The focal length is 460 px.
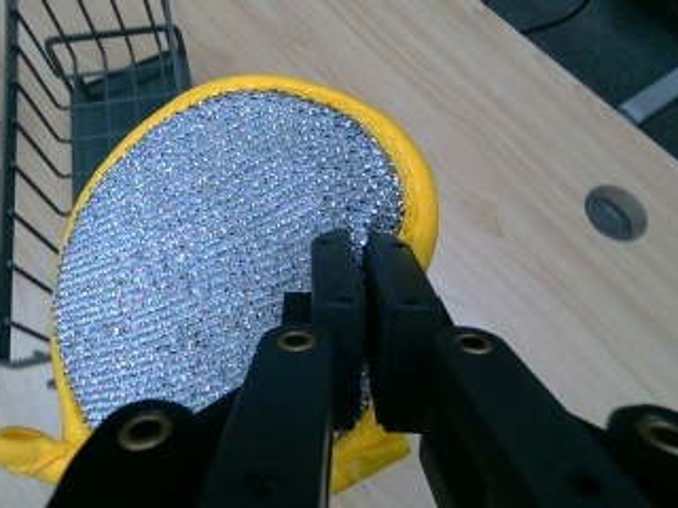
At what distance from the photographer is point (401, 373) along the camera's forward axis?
0.075 meters

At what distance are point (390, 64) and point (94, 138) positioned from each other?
24.9 cm

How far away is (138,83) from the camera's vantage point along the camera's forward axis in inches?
12.98

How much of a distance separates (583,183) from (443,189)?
117 mm

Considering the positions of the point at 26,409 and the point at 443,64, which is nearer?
the point at 26,409

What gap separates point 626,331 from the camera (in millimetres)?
329

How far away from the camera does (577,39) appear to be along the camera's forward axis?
1.406 metres

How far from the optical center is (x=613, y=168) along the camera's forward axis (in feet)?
1.265

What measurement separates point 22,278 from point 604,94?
149.0 centimetres

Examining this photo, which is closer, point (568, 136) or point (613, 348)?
point (613, 348)

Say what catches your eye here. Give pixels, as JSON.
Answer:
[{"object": "dark wire basket", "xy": [70, 117]}]

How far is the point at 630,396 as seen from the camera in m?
0.311

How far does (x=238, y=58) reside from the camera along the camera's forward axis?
0.387 meters

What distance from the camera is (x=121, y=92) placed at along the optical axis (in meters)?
0.328

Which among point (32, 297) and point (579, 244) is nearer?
point (32, 297)

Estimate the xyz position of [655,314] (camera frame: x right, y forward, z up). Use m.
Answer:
(0.226, 0.337, -0.043)

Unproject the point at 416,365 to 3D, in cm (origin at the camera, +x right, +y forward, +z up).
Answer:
(1.2, 7.5, -1.8)

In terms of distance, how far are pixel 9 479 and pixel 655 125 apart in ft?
5.143
